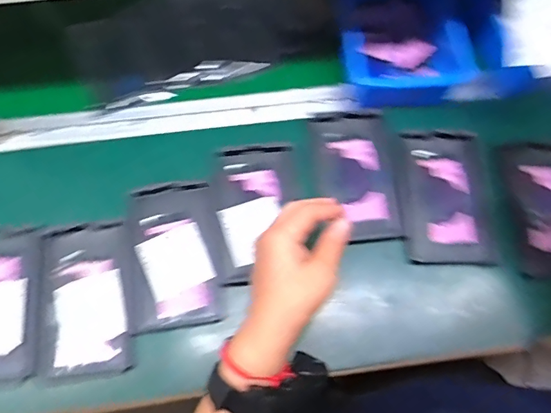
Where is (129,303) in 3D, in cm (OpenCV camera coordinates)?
(-15.2, 10.1, 47.0)

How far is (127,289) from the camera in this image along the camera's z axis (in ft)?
1.56

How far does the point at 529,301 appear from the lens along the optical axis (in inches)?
18.07

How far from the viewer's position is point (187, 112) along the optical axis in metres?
0.56

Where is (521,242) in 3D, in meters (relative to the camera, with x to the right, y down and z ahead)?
(0.276, 0.040, 0.498)

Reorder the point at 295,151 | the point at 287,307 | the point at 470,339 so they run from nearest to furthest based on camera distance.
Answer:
the point at 287,307 → the point at 470,339 → the point at 295,151

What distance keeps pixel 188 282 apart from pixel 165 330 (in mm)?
54

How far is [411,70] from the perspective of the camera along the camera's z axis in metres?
0.57

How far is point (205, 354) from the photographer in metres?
0.47

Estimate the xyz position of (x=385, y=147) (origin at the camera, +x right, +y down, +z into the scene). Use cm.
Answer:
(13.0, -6.9, 52.5)

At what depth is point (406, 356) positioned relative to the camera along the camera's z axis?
0.45m

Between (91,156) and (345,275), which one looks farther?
(91,156)

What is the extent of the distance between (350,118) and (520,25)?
7.65 inches

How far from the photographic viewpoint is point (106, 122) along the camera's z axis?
55.6 cm

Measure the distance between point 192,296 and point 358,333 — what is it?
0.18 m

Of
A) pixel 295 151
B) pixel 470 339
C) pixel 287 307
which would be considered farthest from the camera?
pixel 295 151

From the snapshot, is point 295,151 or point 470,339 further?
point 295,151

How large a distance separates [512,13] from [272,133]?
275 mm

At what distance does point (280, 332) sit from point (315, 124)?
27.0 cm

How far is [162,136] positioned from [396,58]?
1.032ft

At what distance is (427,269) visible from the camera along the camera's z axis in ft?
1.58

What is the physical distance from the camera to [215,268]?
1.587 ft
